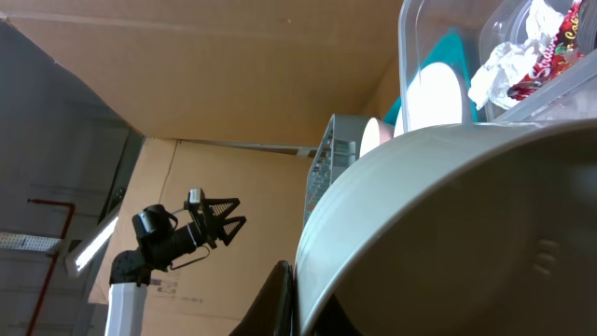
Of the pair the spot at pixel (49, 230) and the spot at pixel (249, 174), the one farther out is the spot at pixel (49, 230).
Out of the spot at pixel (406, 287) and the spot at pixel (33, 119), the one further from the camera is the spot at pixel (33, 119).
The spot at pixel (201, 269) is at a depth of 114 centimetres.
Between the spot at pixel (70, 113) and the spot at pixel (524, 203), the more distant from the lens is the spot at pixel (70, 113).
